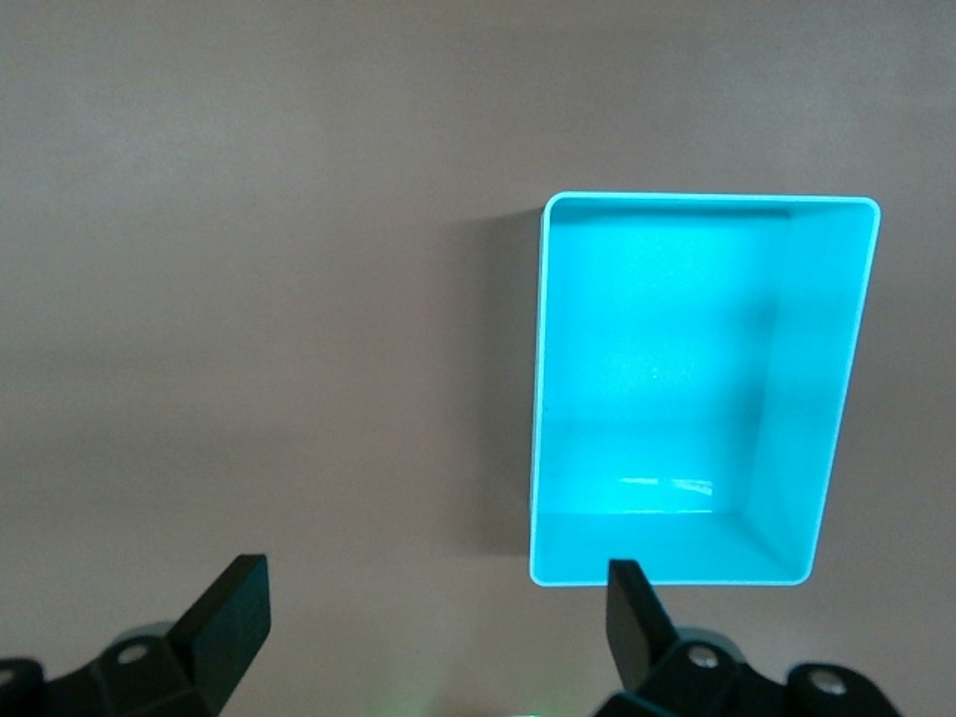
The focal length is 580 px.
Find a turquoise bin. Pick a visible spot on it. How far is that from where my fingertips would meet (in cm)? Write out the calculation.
Where the fingertips would meet: at (443, 571), depth ≈ 16.4 cm
Turquoise bin: at (698, 314), depth ≈ 52.5 cm
Forward = object depth − fingertip depth = 52.5 − 16.4 = 36.1 cm
Right of the fingertips ≈ 20.8 cm
Down from the fingertips ≈ -10.2 cm
Straight-line distance = √(forward² + right² + down²) = √(36.1² + 20.8² + (-10.2)²) = 42.9 cm
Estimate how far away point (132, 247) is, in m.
0.502
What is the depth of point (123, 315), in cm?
51.9
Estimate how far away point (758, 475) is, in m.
0.558
